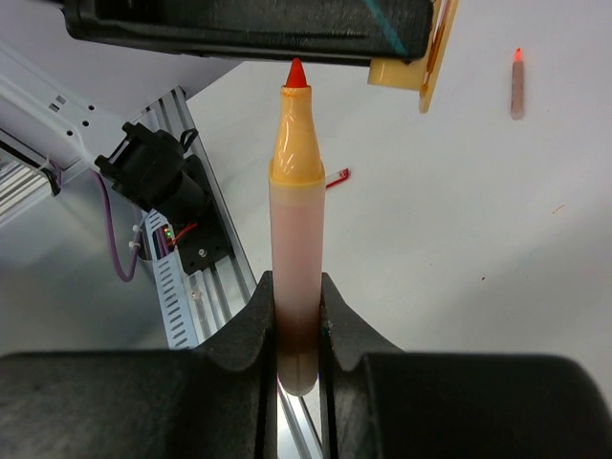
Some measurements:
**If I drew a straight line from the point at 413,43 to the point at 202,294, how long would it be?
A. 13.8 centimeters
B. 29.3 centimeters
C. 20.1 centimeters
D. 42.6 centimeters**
D. 42.6 centimeters

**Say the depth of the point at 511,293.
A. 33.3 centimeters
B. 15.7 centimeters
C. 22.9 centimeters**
A. 33.3 centimeters

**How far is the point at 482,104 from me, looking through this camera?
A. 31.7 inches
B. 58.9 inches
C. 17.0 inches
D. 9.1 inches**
C. 17.0 inches

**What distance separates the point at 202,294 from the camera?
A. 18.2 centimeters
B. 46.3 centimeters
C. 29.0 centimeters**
B. 46.3 centimeters

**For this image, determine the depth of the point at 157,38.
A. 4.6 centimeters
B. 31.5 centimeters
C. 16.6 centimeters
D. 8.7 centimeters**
D. 8.7 centimeters

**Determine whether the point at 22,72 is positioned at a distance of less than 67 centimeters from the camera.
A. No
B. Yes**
B. Yes

